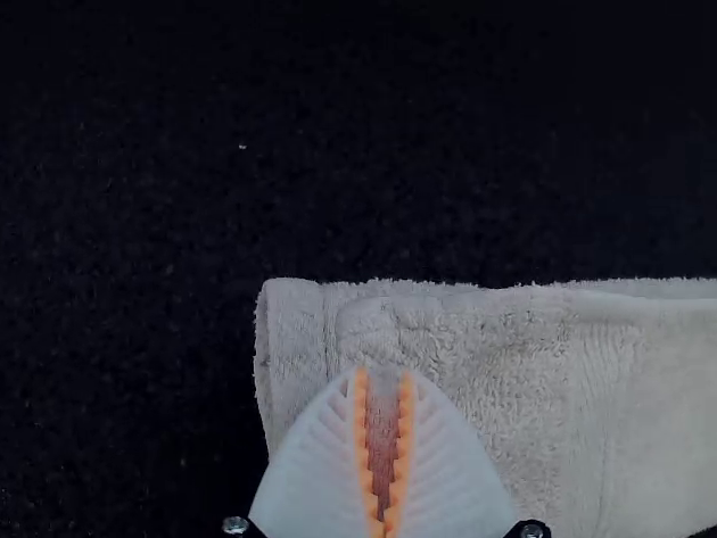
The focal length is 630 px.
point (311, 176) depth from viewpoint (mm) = 203
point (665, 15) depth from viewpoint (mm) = 300
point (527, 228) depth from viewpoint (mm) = 218
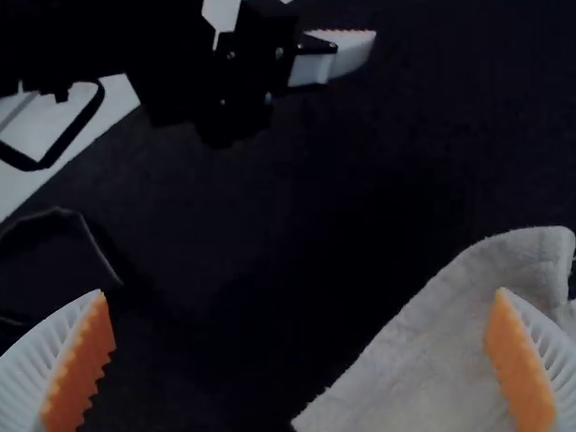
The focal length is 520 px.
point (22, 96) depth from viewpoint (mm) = 563
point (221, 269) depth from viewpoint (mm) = 312
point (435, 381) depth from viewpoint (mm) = 203
